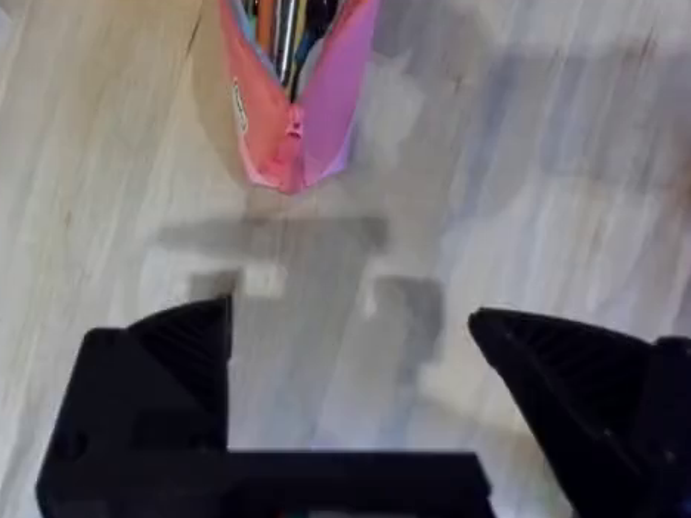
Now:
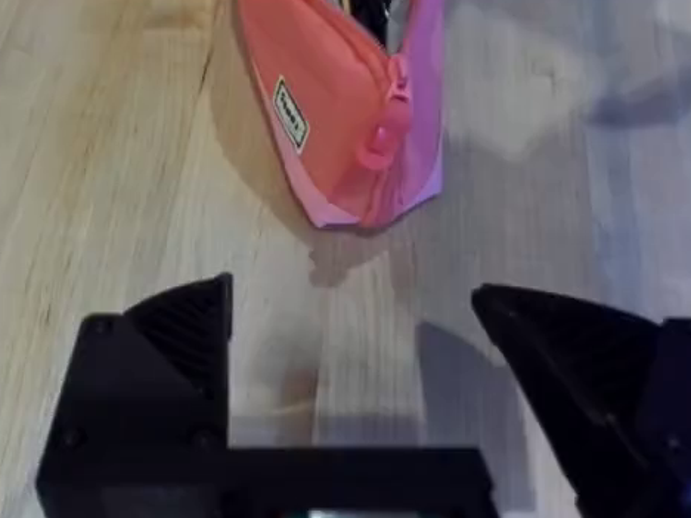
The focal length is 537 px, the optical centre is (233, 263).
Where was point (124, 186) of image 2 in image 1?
[123, 129]
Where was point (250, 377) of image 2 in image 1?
[192, 277]
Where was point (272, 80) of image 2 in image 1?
[230, 76]
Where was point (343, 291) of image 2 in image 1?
[261, 230]
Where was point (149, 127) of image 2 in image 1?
[145, 81]
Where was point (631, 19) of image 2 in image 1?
[542, 35]
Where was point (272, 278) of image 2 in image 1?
[216, 214]
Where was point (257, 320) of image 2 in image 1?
[202, 242]
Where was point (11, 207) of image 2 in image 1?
[43, 134]
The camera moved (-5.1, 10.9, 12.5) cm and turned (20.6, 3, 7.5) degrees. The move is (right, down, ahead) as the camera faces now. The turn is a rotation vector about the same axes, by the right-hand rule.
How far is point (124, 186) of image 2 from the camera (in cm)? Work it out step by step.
Same point in image 1: (123, 129)
Lens distortion: small
Corrected for the turn = (123, 129) rotated by (-20.6, -3, -7.5) degrees = (92, 341)
Shift in y = 341 - 186 = 155 px
Pixels from centre = 341 - 263 = 78 px
Depth = (focal length * move down - pixels from centre * move ahead) / shift = (537 * 10.9 - 78 * 12.5) / 155 = (5853.3 - 975) / 155 = 4878.3 / 155 = 31.5 cm
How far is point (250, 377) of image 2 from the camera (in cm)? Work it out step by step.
Same point in image 1: (192, 277)
Lens distortion: small
Corrected for the turn = (192, 277) rotated by (-20.6, -3, -7.5) degrees = (175, 489)
Shift in y = 489 - 377 = 112 px
Pixels from centre = 489 - 263 = 226 px
Depth = (focal length * move down - pixels from centre * move ahead) / shift = (537 * 10.9 - 226 * 12.5) / 112 = (5853.3 - 2825) / 112 = 3028.3 / 112 = 27.0 cm
